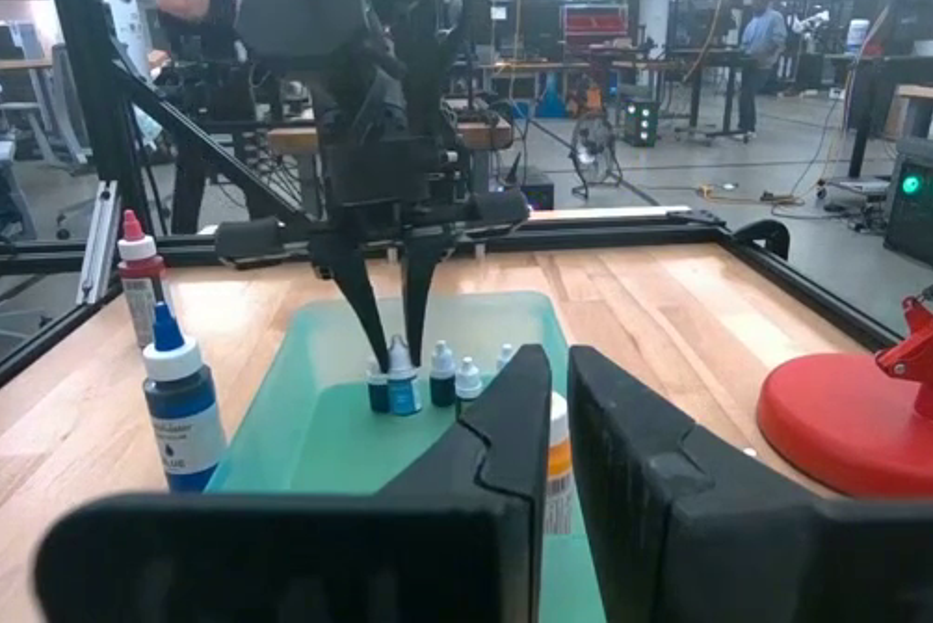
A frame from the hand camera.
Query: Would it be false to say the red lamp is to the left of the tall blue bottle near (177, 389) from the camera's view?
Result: Yes.
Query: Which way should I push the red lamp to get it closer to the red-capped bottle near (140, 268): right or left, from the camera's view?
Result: Left.
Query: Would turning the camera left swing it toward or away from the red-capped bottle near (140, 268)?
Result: Toward.
